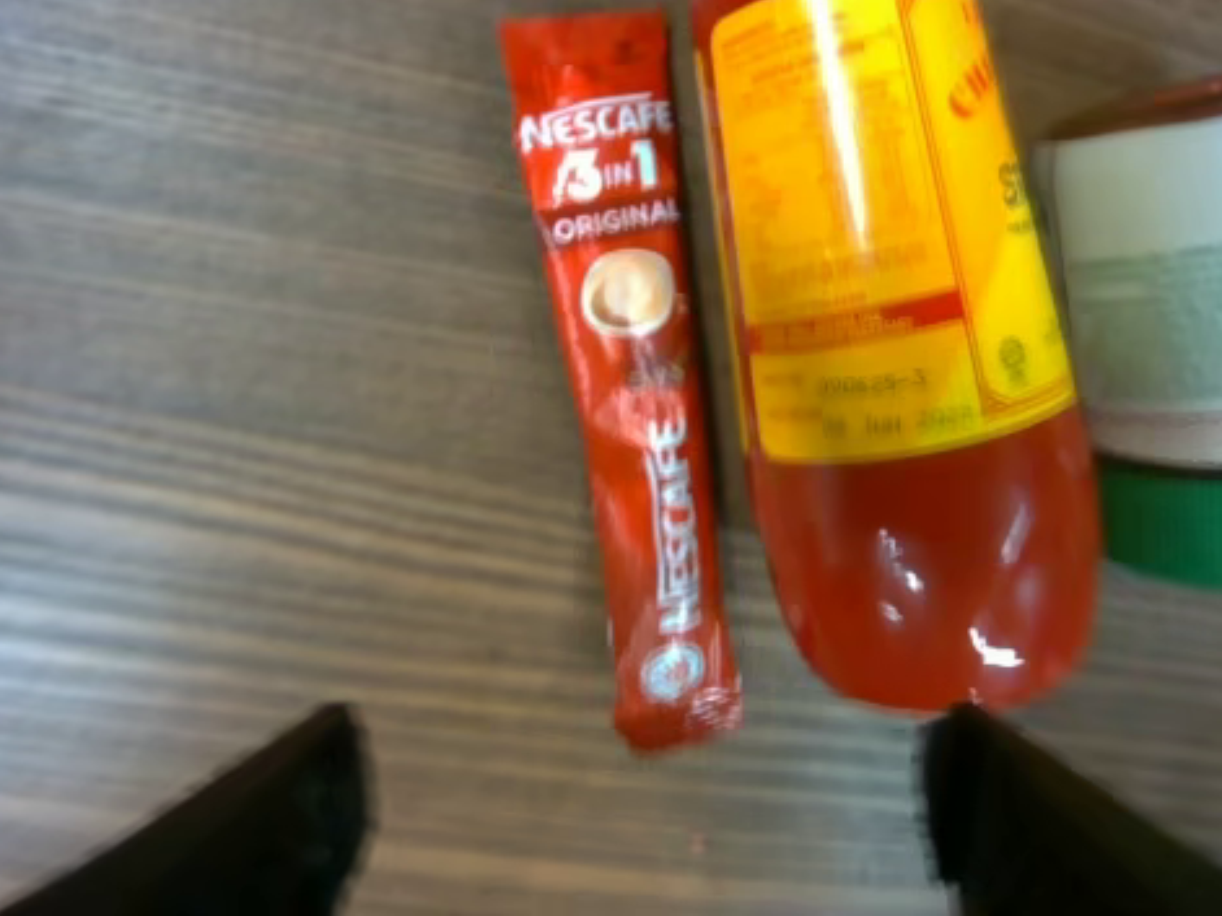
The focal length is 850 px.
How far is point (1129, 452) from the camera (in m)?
0.146
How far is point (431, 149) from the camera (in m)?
0.161
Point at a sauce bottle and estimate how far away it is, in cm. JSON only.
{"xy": [906, 398], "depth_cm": 12.6}
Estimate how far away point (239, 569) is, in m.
0.178
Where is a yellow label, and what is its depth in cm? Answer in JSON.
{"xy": [896, 310], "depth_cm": 12.4}
